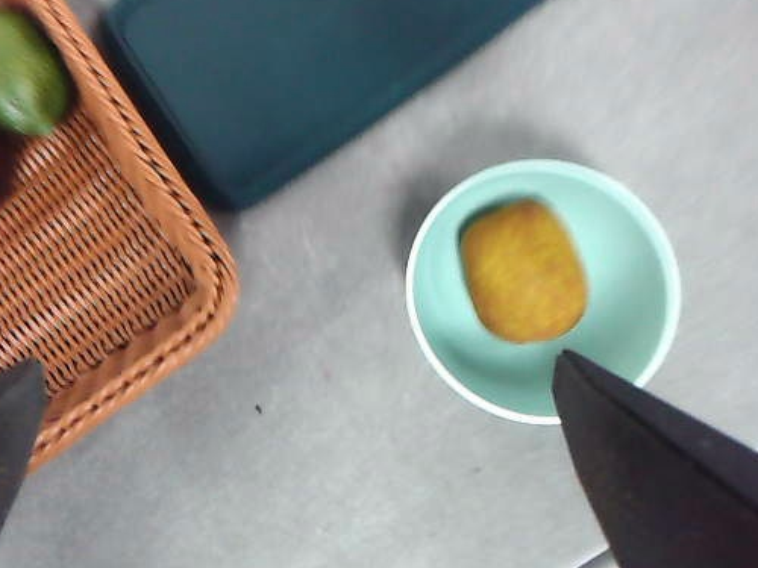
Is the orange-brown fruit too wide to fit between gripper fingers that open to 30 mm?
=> Yep
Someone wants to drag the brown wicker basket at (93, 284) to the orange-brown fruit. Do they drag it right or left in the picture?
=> Right
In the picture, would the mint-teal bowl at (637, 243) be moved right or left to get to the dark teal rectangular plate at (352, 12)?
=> Left
